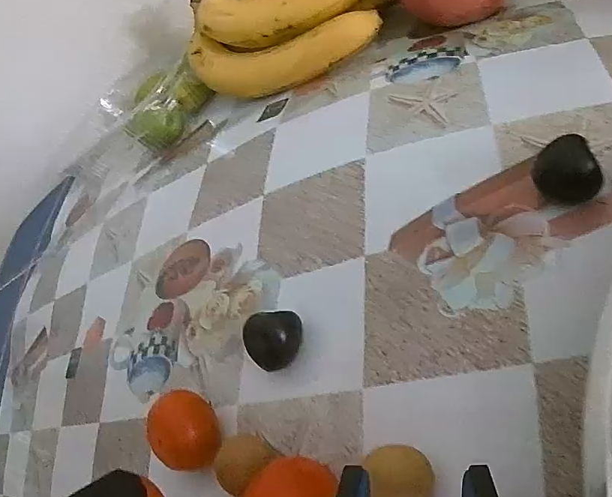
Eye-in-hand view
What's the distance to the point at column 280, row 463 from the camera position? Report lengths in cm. About 14.3 centimeters.
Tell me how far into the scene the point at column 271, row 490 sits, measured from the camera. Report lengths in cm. It's roughly 13.5 centimeters from the lens.
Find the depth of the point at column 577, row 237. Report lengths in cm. Its depth is about 15.4 centimeters.
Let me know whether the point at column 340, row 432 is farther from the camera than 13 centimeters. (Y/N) Y
